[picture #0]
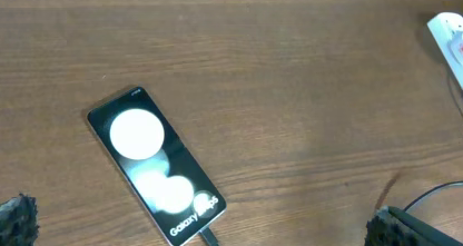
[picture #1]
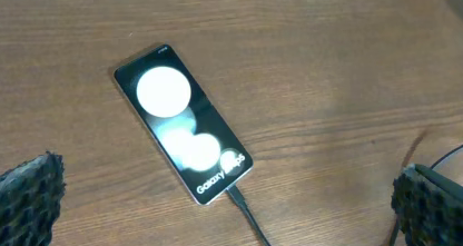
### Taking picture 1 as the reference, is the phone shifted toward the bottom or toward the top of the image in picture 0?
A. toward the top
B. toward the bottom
B. toward the bottom

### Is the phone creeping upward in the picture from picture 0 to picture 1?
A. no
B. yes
B. yes

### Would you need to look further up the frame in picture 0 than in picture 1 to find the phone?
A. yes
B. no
B. no

